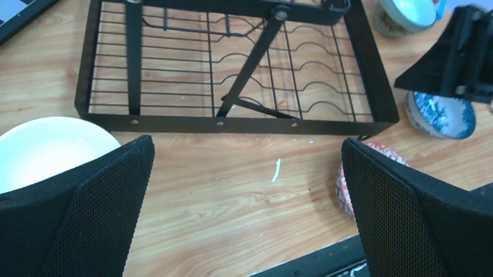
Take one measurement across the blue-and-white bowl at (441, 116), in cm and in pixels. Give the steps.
Actual size: about 11.4 cm
Edge pixels: (406, 111), (475, 123)
Size in pixels = sqrt((475 - 406)^2 + (123 - 111)^2) = 70 px
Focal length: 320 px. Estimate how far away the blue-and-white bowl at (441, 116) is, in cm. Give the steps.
Depth = focal length * actual size / size in pixels = 320 * 11.4 / 70 = 52.1 cm
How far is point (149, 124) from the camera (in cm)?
36.0
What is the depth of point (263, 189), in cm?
41.1
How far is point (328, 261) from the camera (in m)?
0.398
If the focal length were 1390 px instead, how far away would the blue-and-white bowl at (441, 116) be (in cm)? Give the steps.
Depth = focal length * actual size / size in pixels = 1390 * 11.4 / 70 = 226.4 cm
